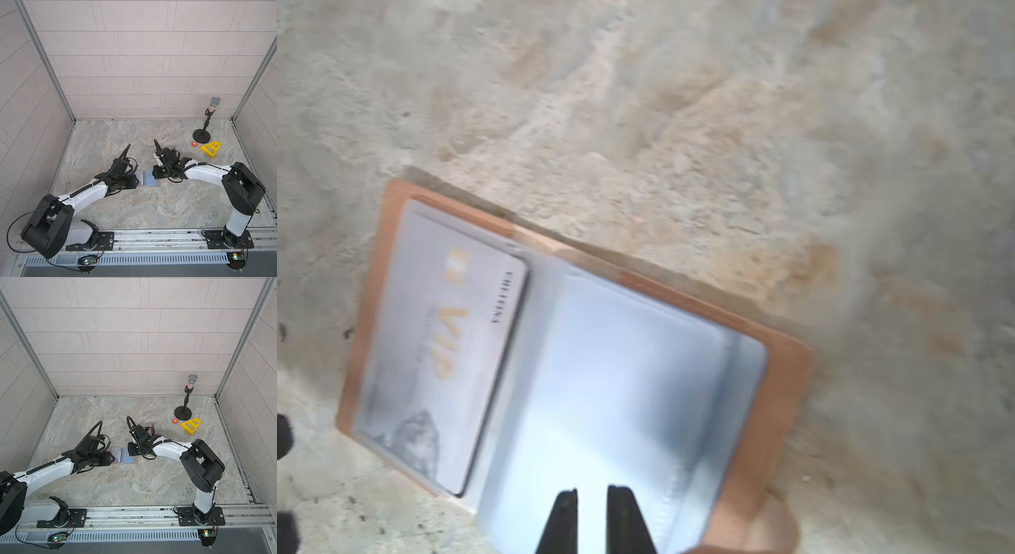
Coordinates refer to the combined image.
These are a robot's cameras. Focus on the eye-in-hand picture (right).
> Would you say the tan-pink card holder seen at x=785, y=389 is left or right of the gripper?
right
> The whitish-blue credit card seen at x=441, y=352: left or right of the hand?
left
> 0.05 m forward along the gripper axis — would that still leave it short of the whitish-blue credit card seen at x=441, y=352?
yes
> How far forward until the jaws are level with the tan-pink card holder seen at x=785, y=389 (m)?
roughly 0.028 m
